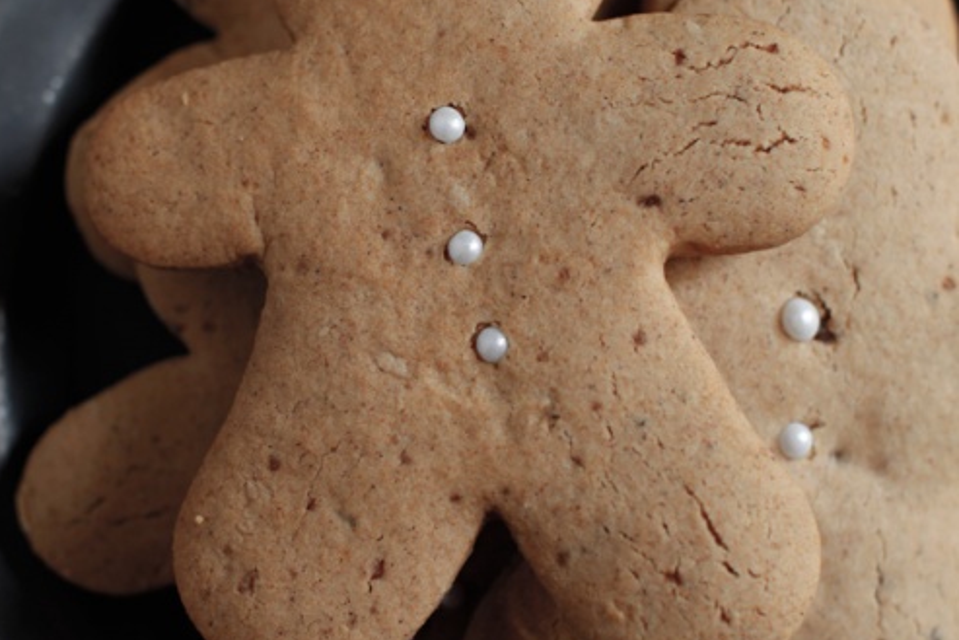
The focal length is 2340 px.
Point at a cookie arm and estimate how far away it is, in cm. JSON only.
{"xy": [726, 131], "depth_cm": 28.2}
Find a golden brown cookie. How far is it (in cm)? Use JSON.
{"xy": [500, 304], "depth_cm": 28.6}
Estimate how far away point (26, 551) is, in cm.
35.2
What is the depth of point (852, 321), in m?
0.30
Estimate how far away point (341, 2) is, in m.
0.29
